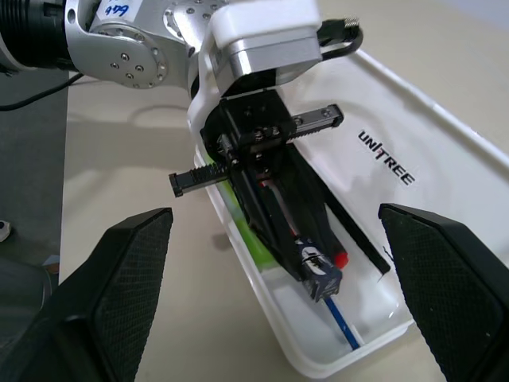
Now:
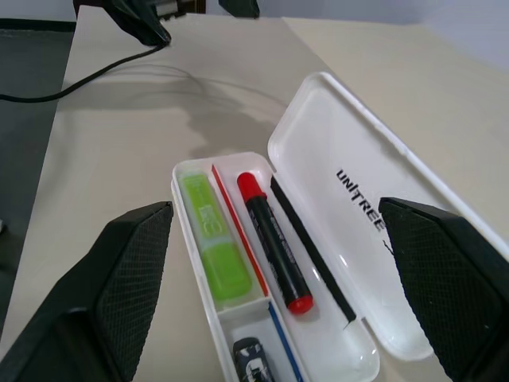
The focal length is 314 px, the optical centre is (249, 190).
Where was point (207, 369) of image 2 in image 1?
[258, 325]
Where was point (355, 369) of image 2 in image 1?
[393, 315]
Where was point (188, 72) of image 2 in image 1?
hidden
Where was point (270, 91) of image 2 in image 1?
hidden
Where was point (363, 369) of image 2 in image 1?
[400, 315]
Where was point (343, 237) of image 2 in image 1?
[370, 196]
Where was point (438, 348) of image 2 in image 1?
on the gripper
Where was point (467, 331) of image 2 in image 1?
on the gripper
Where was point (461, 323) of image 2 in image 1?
on the gripper
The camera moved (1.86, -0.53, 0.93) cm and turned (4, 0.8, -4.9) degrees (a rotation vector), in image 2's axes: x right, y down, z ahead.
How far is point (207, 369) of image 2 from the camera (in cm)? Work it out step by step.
Match in image 1: (258, 325)
Lens distortion: small
With the camera's turn undone = (258, 325) rotated by (-4, -0.8, 4.9) degrees = (241, 352)
Shift in x = 241 - 207 = 34 px
Pixels from centre = 241 - 249 = -8 px
Depth = (focal length * move right - pixels from centre * move ahead) / shift = (314 * 1.86 - (-8) * 0.93) / 34 = (584.04 - (-7.44)) / 34 = 591.48 / 34 = 17.4 cm
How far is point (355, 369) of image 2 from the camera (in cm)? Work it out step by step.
Match in image 1: (393, 315)
Lens distortion: small
With the camera's turn undone = (393, 315) rotated by (-4, -0.8, 4.9) degrees = (380, 352)
Shift in x = 380 - 355 = 25 px
Pixels from centre = 380 - 249 = 131 px
Depth = (focal length * move right - pixels from centre * move ahead) / shift = (314 * 1.86 - 131 * 0.93) / 25 = (584.04 - 121.83) / 25 = 462.21 / 25 = 18.5 cm
